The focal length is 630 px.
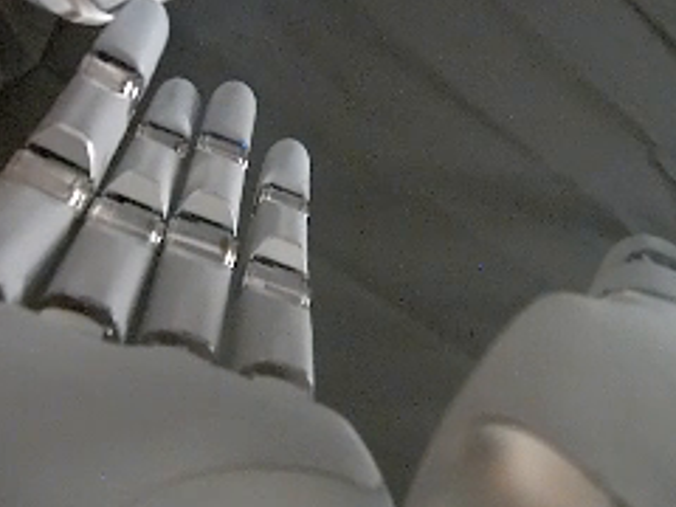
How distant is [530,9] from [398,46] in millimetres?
139

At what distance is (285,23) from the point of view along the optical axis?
55.8 cm

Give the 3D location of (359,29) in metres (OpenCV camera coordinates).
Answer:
(0.016, -0.195, 0.581)

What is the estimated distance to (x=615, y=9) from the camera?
2.161ft

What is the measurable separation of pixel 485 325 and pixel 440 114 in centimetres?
22.2

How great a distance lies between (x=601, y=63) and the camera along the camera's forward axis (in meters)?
0.670

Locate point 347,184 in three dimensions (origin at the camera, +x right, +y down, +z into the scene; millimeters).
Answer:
(5, -64, 619)

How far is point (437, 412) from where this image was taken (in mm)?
725

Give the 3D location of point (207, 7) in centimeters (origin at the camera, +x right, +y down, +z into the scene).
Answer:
(-11.8, -20.3, 53.2)

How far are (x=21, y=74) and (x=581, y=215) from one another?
579 mm

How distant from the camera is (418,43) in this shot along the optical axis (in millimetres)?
603

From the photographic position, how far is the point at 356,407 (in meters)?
0.692

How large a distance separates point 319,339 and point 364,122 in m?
0.209

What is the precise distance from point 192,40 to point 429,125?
24.4cm

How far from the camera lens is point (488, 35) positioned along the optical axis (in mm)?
623

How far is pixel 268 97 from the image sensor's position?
22.50 inches

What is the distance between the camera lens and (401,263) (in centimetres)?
66.2
